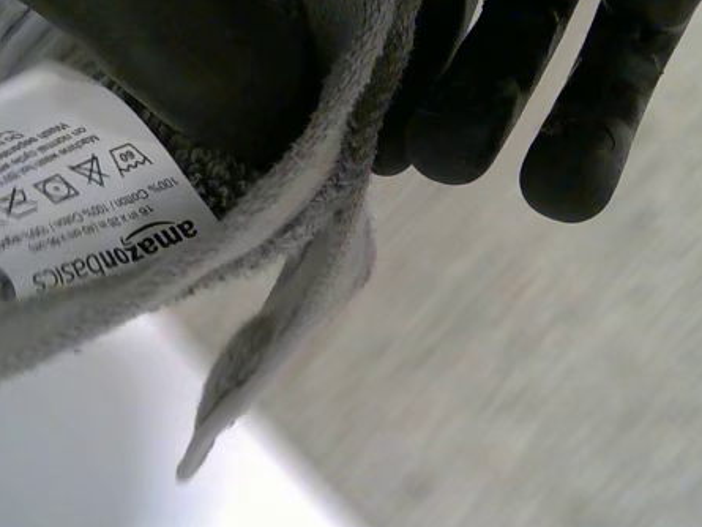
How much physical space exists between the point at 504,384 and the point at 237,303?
28.8 centimetres

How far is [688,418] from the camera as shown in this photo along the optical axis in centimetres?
54.0

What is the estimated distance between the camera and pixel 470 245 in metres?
0.610

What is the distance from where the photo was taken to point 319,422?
0.637 metres

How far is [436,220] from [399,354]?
13.8cm

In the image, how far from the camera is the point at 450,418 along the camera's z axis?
0.600m

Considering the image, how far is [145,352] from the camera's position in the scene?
590 millimetres

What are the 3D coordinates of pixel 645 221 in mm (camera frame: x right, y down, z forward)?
(273, -39, 564)

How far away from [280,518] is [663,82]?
0.522m

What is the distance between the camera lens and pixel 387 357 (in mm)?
623

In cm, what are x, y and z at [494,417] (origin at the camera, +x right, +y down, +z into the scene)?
(13.4, 14.3, 58.8)

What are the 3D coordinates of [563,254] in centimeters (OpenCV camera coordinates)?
(20.2, -0.8, 58.3)

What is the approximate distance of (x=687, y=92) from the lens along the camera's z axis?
563 millimetres

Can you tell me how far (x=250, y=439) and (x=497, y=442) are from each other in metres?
0.232

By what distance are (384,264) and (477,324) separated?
0.361 ft

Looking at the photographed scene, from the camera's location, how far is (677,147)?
561 mm

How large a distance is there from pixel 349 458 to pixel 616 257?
320 millimetres

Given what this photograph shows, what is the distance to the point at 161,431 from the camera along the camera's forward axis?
1.644ft
